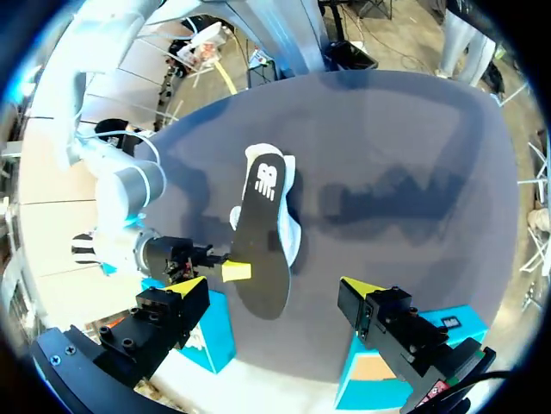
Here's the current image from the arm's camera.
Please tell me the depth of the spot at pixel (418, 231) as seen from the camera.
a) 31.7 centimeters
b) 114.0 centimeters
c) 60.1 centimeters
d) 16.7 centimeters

a

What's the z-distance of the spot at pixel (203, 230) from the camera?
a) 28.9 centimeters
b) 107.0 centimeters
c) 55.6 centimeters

c

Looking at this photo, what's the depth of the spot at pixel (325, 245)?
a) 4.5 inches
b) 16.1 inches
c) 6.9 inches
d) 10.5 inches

b

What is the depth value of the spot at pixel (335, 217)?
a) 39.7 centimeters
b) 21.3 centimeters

a

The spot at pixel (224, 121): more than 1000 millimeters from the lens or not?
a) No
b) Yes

a

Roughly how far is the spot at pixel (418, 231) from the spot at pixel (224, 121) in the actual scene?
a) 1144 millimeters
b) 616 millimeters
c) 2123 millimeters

b

